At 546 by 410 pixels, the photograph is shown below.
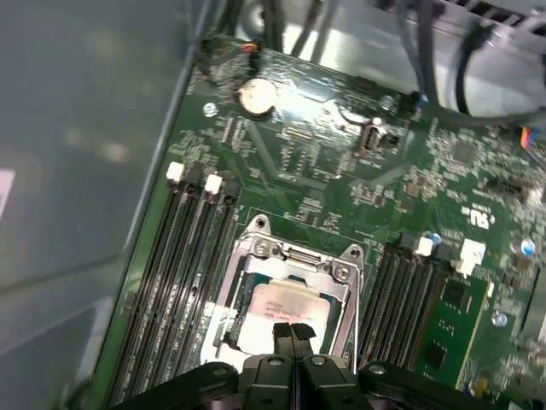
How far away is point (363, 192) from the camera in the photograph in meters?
0.193

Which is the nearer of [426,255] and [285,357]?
[285,357]

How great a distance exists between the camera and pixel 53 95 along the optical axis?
0.298ft

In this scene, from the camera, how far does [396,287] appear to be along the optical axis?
189mm

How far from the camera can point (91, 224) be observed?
137 mm

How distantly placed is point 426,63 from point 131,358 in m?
0.212

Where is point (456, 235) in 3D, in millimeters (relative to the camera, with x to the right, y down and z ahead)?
(108, 15, 195)

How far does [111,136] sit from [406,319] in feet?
0.575

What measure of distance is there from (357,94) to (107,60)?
0.134 metres

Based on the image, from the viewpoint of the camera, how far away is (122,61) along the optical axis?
0.120 metres

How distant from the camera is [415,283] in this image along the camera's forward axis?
7.43 inches

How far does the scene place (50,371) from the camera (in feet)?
0.478

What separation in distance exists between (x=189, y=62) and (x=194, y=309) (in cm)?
13.6

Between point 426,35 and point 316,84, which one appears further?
point 316,84

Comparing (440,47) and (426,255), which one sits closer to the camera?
(426,255)

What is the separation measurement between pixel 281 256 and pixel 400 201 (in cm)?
7.6

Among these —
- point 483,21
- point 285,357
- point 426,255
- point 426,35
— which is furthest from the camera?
point 483,21

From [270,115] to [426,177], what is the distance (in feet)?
0.316

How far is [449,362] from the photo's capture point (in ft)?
0.544

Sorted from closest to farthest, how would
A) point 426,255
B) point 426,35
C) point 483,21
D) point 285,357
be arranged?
1. point 285,357
2. point 426,35
3. point 426,255
4. point 483,21

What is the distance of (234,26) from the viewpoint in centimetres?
20.7

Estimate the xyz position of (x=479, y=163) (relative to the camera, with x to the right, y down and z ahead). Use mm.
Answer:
(122, -26, 196)

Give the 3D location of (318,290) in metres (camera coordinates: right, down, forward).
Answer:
(0.026, 0.044, 0.184)
